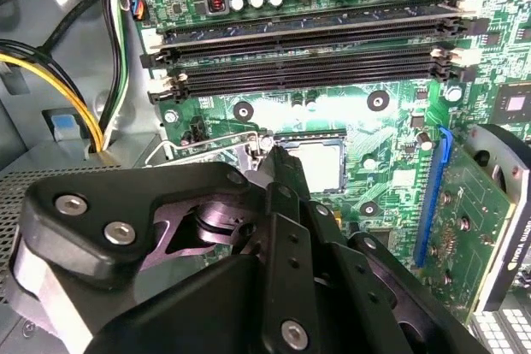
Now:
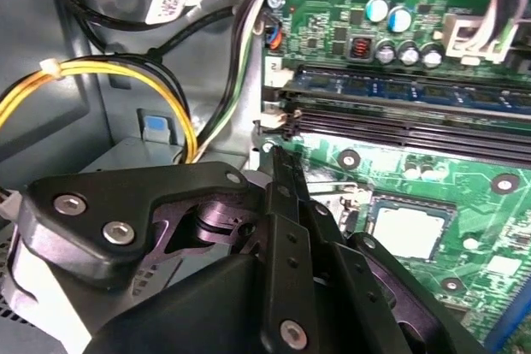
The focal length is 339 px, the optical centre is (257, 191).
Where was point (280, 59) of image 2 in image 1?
[154, 30]
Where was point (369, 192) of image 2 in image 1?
[271, 138]
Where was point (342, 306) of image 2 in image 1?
on the gripper
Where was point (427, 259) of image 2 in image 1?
[338, 189]
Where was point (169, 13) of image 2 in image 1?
out of view
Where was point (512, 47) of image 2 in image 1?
out of view
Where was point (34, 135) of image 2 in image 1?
out of view
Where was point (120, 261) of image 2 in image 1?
on the gripper
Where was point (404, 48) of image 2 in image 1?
out of view
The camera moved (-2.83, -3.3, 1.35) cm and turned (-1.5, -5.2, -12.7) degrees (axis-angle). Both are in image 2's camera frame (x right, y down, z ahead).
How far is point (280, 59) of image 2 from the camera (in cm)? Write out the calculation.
Same point in image 1: (154, 30)
Lens distortion: small
Corrected for the turn = (154, 30) rotated by (1.5, 5.2, 12.7) degrees = (224, 7)
Disparity in x = 224 - 280 = -56 px
Pixels from centre = 224 - 257 = -33 px
Depth = (focal length * move right - pixels from centre * move ahead) / disparity = (339 * (-2.83) - (-33) * 1.35) / (-56) = (-959.37 - (-44.55)) / (-56) = -914.82 / (-56) = 16.3 cm
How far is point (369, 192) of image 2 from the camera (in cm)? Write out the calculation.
Same point in image 1: (271, 138)
Lens distortion: small
Corrected for the turn = (271, 138) rotated by (1.5, 5.2, 12.7) degrees = (314, 136)
Disparity in y = 136 - 192 = -56 px
Pixels from centre = 136 - 191 = -55 px
Depth = (focal length * move down - pixels from centre * move ahead) / disparity = (339 * (-3.3) - (-55) * 1.35) / (-56) = (-1118.7 - (-74.25)) / (-56) = -1044.45 / (-56) = 18.7 cm
